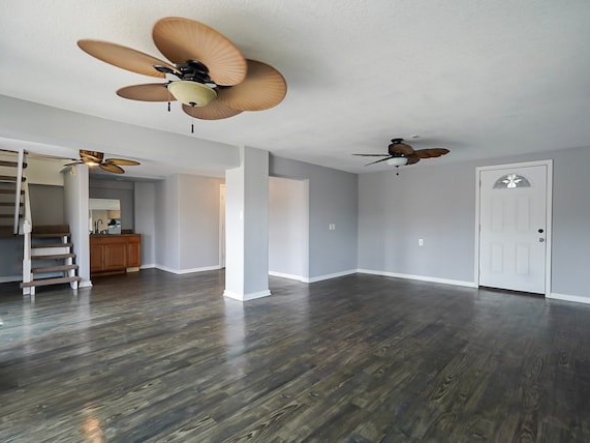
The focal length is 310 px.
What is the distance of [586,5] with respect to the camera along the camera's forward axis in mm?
1512

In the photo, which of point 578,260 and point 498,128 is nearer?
point 498,128

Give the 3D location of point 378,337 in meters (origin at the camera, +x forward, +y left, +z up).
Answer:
(3.23, -0.87, -1.20)

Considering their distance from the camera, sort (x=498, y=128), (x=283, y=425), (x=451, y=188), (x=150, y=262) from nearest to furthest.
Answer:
(x=283, y=425), (x=498, y=128), (x=451, y=188), (x=150, y=262)

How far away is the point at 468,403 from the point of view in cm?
209

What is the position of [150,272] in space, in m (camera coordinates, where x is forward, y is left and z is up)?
(7.25, 3.30, -1.17)

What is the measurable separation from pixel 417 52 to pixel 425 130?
6.12 feet

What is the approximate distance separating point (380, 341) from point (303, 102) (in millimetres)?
2443

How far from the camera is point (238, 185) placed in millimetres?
4710

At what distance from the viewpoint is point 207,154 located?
427 centimetres

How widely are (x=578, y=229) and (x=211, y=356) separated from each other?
532 centimetres

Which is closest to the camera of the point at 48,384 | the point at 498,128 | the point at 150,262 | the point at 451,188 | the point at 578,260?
the point at 48,384

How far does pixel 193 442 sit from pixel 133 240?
641 centimetres

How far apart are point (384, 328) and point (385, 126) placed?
90.0 inches

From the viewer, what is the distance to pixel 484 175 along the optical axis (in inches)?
211

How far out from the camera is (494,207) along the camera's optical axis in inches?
208

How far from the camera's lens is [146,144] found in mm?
3660

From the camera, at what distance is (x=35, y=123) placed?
9.69 feet

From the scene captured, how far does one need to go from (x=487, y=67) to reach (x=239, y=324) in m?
3.36

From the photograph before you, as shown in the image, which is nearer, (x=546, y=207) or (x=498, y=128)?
(x=498, y=128)

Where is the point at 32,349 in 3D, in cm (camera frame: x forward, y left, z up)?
(302, 247, -120)

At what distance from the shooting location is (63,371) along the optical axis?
8.51 feet

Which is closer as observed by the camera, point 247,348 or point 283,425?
point 283,425
